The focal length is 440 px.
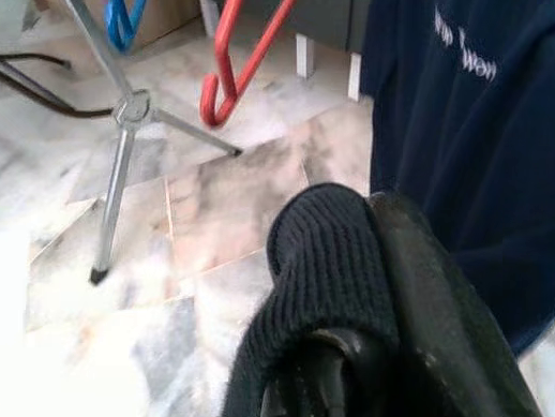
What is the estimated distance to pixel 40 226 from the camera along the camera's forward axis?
3.429ft

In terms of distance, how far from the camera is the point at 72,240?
1.017 meters

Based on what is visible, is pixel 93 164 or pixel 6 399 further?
pixel 93 164

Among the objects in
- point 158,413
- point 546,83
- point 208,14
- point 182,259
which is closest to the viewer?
point 546,83

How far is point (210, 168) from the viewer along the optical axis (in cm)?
114.3

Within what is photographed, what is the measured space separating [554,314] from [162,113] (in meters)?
0.820

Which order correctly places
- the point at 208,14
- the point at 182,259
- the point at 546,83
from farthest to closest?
the point at 208,14 > the point at 182,259 > the point at 546,83

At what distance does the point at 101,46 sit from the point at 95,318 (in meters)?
0.521

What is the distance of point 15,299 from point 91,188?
1.014ft

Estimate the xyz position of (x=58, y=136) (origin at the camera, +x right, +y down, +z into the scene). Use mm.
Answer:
(-614, -203, 1245)

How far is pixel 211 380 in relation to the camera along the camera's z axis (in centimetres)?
81.2

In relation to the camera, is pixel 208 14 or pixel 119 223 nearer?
pixel 119 223

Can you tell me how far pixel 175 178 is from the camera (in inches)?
44.32

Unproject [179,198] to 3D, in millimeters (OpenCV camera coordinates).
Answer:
(-239, -24, 1083)

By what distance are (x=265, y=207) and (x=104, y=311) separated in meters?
0.410

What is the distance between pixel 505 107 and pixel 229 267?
0.786 meters

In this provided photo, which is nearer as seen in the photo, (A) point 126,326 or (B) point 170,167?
(A) point 126,326

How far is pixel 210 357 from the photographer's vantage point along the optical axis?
2.743 feet

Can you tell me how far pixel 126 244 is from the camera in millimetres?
1002

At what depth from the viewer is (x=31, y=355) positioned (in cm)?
85.7

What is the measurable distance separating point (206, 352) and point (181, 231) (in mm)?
295

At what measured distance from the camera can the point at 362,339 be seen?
7.8 cm

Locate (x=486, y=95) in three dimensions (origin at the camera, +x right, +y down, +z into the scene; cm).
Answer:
(11.4, -6.1, 22.9)
